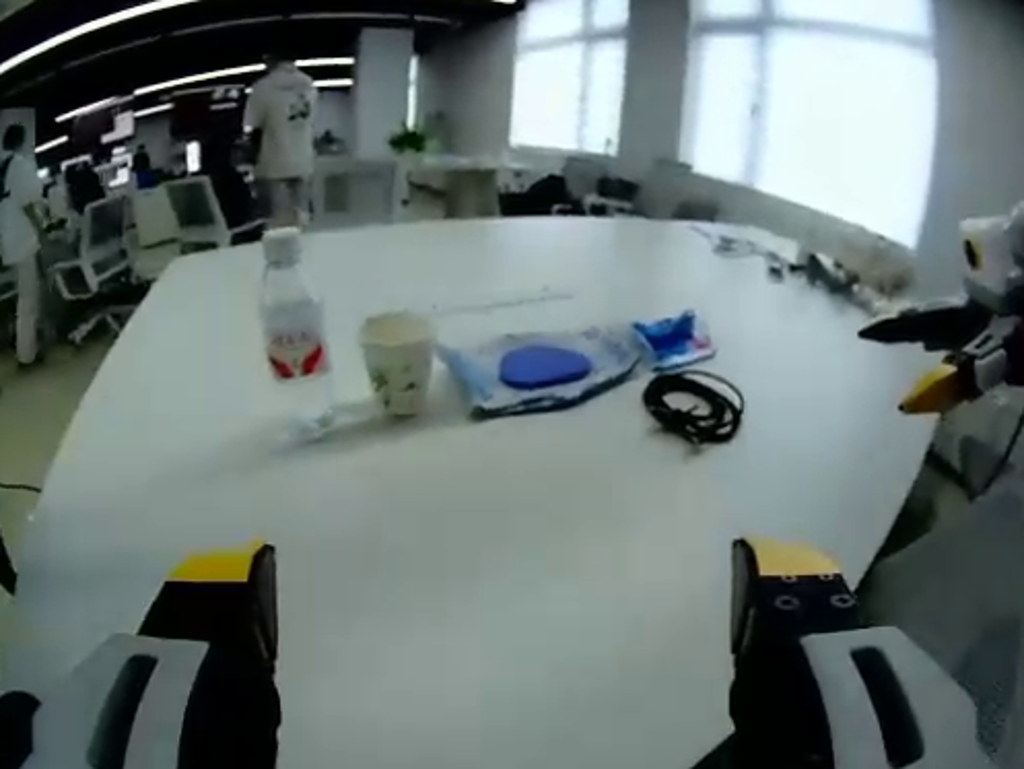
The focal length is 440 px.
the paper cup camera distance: 38 cm
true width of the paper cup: 6 cm
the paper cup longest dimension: 9 cm
